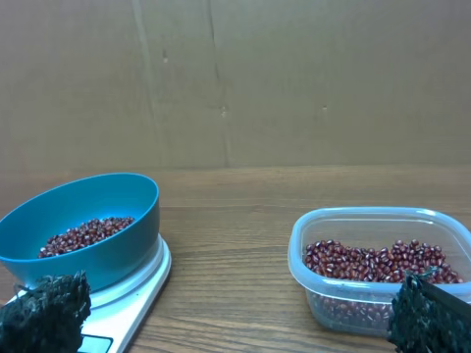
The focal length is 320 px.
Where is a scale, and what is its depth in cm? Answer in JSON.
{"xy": [123, 302], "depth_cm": 31.4}
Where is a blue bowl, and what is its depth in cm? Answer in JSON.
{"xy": [121, 194], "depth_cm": 41.1}
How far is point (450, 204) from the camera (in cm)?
44.7
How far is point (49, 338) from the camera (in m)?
0.079
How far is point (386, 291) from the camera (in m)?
0.234
